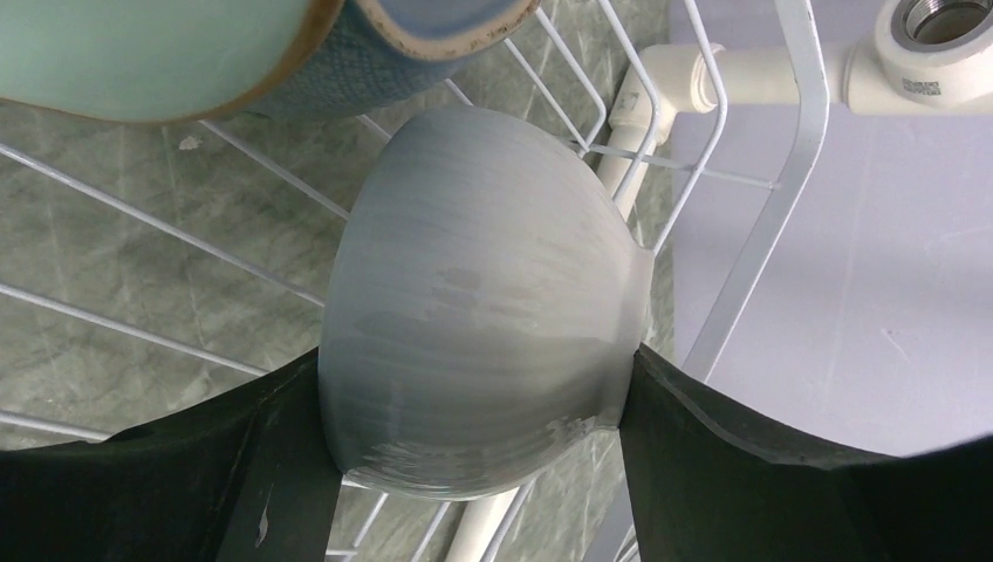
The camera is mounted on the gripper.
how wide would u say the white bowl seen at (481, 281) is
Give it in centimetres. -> 7.3 cm
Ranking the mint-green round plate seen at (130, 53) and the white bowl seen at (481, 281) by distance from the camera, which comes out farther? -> The white bowl
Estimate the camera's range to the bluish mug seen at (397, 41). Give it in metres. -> 0.075 m
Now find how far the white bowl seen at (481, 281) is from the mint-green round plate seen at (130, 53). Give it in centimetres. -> 6.7 cm
